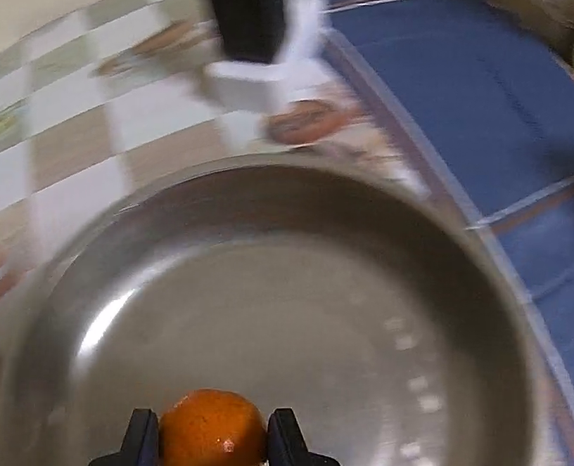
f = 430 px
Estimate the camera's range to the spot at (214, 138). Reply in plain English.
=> 25.9 centimetres.
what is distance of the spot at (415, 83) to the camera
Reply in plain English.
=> Around 27.7 centimetres.
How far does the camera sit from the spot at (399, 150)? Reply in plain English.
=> That's 24.5 centimetres.
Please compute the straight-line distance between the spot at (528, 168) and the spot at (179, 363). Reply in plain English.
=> It's about 23.1 centimetres.
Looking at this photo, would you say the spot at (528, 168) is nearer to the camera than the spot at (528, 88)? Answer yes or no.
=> yes
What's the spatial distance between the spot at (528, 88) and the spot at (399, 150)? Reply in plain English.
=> Approximately 13.8 centimetres.
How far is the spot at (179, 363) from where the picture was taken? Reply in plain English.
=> Depth: 18.6 centimetres.
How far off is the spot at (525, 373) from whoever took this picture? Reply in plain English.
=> Somewhere near 14.7 centimetres.
